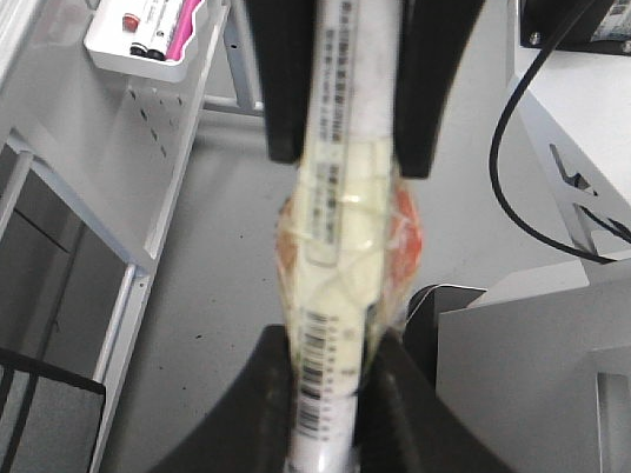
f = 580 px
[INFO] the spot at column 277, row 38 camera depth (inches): 3.5
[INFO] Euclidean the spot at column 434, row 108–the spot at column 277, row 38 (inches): 1.1
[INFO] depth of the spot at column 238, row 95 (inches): 44.5
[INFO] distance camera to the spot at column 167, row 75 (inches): 19.7
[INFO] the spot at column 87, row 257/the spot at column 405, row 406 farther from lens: spot at column 87, row 257
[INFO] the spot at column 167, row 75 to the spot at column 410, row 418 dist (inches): 18.5
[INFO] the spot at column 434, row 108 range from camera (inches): 3.5
